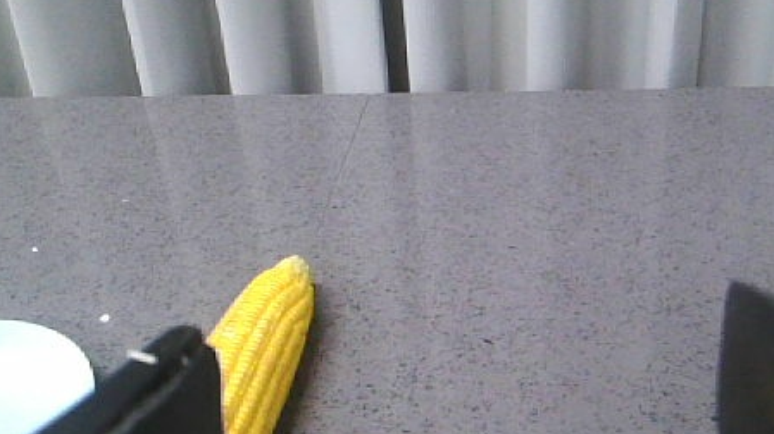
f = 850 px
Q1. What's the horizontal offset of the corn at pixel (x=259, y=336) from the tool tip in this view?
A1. From here, 10.5 cm left.

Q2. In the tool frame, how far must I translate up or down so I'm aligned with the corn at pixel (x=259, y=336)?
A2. It's 16.7 cm down in the gripper's frame.

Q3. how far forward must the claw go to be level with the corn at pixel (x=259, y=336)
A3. About 26.8 cm, forward only.

